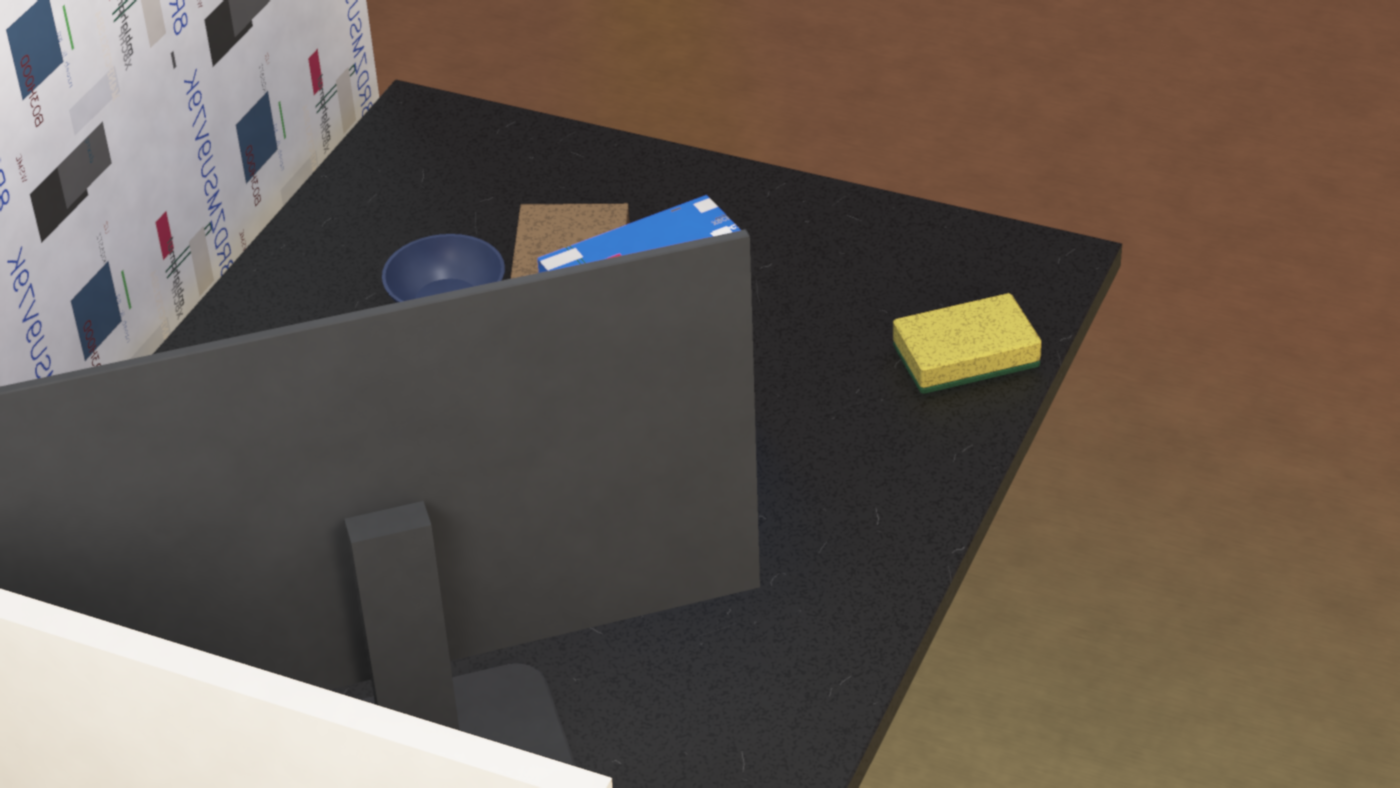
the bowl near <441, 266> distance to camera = 8.2 feet.
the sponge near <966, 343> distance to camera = 7.8 feet.
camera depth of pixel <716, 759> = 6.7 feet.
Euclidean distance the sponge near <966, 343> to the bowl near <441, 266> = 1.6 feet.
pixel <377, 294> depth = 8.2 feet.
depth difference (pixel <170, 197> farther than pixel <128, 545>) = 2.1 feet.
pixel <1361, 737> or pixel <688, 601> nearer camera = Pixel <688, 601>.
